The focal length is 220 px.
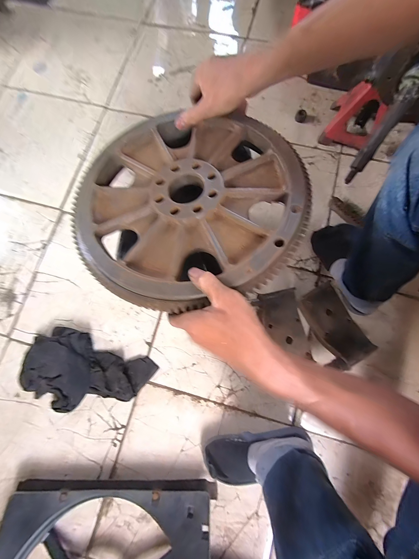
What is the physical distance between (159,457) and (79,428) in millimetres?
221

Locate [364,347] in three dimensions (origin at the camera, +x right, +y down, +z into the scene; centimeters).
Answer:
(39.1, 17.2, 56.6)

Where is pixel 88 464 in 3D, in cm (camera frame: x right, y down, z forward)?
(-30.0, 45.9, 55.8)

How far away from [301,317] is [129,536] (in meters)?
0.673

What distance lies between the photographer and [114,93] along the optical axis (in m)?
0.779

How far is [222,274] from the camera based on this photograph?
0.825ft

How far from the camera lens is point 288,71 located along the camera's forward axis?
0.272 metres

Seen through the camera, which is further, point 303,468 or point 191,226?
point 303,468

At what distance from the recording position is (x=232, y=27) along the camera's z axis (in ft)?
3.563

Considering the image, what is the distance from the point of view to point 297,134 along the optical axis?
0.729m

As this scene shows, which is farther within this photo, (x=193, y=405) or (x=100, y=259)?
(x=193, y=405)

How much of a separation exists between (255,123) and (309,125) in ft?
1.857

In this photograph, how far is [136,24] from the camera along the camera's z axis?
844 millimetres

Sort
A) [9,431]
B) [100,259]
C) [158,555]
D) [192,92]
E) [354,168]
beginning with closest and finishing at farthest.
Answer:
[100,259], [192,92], [354,168], [158,555], [9,431]

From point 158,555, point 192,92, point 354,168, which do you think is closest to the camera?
point 192,92

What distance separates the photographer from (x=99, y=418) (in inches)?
23.00

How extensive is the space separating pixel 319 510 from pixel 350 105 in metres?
0.887

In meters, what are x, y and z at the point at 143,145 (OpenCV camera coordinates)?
(-0.099, -0.203, 0.339)

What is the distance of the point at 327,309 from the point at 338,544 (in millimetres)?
460

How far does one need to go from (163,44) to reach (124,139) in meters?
0.783

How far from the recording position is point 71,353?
0.574 m

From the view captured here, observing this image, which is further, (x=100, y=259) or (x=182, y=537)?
(x=182, y=537)

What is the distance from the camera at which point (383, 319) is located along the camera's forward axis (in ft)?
1.953
